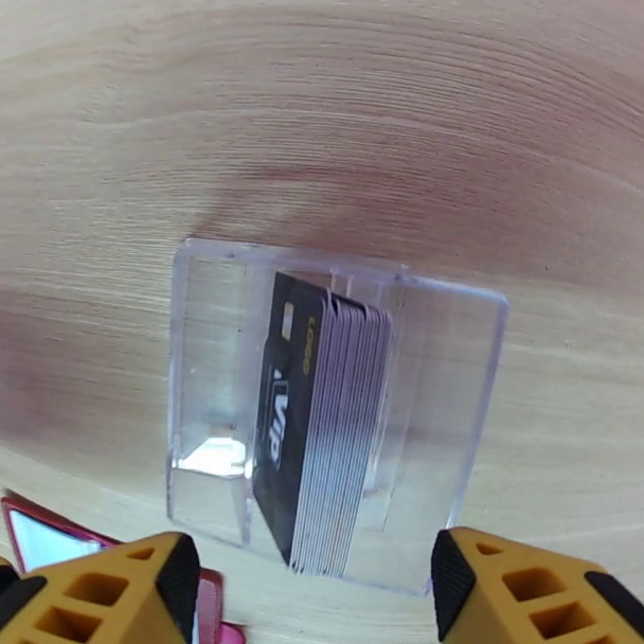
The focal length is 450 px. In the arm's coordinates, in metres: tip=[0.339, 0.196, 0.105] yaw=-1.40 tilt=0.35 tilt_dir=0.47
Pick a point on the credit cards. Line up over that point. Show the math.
Credit cards: pixel (321, 424)
Spot straight below the gripper: (331, 492)
Offset right in the image: about -0.002 m
Offset up in the image: about 0.022 m
Image right, in the arm's axes = (cos(yaw), sin(yaw)) = (cos(-1.40), sin(-1.40)) = (0.170, -0.985)
Image up, in the arm's axes = (-sin(yaw), cos(yaw)) = (0.985, 0.170)
Move = offset right * image right + offset up * image up = -0.002 * (0.170, -0.985) + 0.022 * (0.985, 0.170) = (0.021, 0.006) m
New position = tip + move = (0.339, 0.196) + (0.021, 0.006) = (0.360, 0.202) m
Length of the move = sqrt(0.021^2 + 0.006^2) = 0.022 m
Lined up before the move (within 0.02 m)? 0.022 >= 0.02, so no
